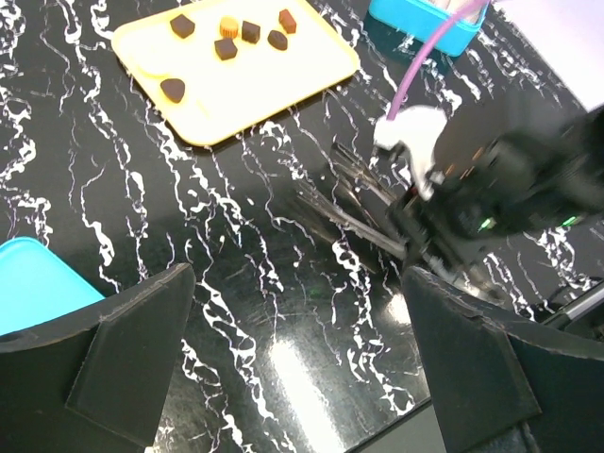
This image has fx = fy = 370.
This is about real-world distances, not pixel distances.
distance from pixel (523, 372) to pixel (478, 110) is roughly 20.4 centimeters
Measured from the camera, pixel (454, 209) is 31.6 centimeters away.
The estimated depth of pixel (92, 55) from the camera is 48.4 centimeters.
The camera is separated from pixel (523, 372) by 7.1 centimeters.
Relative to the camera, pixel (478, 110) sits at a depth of 23.3 centimeters.
